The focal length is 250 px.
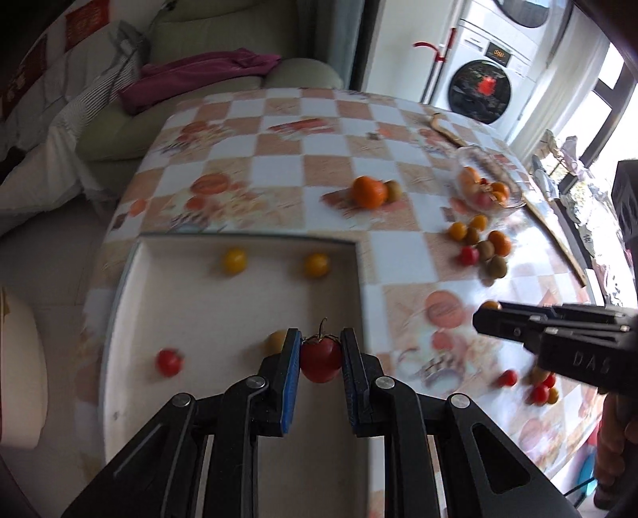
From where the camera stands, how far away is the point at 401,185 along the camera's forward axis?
29.8 cm

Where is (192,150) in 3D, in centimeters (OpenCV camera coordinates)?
(-19.2, -18.1, 29.8)

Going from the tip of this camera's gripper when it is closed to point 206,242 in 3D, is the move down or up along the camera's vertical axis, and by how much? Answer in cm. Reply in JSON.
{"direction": "up", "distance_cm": 6.2}

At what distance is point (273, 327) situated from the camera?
19.6 cm

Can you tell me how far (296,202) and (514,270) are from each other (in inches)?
11.86

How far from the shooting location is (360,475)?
13.2 centimetres

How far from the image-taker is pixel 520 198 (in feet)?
0.884

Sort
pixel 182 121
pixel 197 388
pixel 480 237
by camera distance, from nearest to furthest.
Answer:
1. pixel 197 388
2. pixel 480 237
3. pixel 182 121

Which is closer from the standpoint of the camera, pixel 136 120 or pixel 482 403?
pixel 482 403

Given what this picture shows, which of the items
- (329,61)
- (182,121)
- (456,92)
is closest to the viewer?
(182,121)

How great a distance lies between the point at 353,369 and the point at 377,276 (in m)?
0.153

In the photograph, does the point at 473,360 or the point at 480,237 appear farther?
the point at 480,237

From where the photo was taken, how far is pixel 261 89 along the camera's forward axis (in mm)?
384

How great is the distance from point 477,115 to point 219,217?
182.2 centimetres

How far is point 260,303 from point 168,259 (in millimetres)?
109

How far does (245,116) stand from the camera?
349 millimetres

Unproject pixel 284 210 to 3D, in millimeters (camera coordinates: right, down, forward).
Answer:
(-39, -67, 258)

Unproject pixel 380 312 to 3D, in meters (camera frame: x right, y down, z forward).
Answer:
(0.053, 0.036, 0.216)

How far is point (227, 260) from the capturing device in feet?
0.664

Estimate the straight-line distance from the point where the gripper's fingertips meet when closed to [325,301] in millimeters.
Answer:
82

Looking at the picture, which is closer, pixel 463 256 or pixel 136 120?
pixel 463 256

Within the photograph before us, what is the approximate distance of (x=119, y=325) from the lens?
0.516 ft

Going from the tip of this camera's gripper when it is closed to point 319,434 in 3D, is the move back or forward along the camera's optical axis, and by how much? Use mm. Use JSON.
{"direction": "forward", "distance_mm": 28}

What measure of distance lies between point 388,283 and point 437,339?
73 millimetres

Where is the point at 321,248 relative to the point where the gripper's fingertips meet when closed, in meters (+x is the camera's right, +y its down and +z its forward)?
(0.001, -0.055, 0.082)

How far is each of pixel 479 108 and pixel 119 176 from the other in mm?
2190

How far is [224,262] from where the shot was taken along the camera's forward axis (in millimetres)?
204
